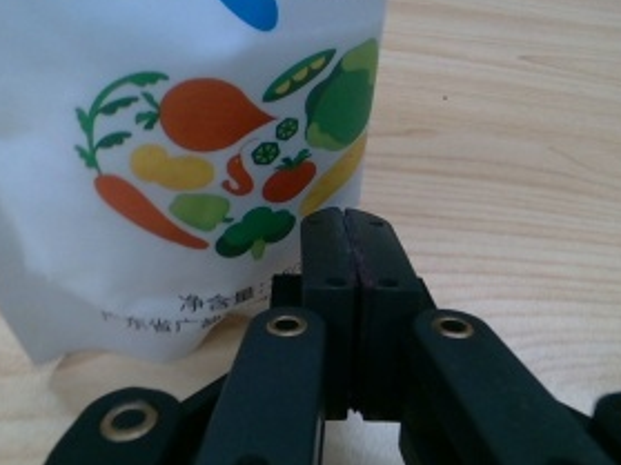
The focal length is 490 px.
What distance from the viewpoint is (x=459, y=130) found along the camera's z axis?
189 mm

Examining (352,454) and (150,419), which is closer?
(150,419)

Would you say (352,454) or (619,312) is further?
(619,312)

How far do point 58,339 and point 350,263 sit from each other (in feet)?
0.260

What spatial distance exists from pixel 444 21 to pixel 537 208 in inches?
4.82

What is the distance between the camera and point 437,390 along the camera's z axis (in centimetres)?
6.3

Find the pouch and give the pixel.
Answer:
(165, 134)

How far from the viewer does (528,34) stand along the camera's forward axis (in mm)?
236

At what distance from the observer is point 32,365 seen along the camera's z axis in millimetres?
124

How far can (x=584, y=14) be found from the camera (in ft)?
0.821

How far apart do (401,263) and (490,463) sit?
4.0 cm

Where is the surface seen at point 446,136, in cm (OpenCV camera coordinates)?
(5.2, -3.7, 18.7)

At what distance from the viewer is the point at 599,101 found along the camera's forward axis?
204 millimetres

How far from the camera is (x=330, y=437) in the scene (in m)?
0.116

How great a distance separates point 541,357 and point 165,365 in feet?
0.327

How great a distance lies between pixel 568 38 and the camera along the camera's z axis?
234 mm

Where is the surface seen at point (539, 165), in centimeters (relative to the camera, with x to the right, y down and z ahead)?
(8.4, -2.5, 17.9)

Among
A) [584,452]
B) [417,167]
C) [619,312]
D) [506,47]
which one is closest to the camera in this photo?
[584,452]
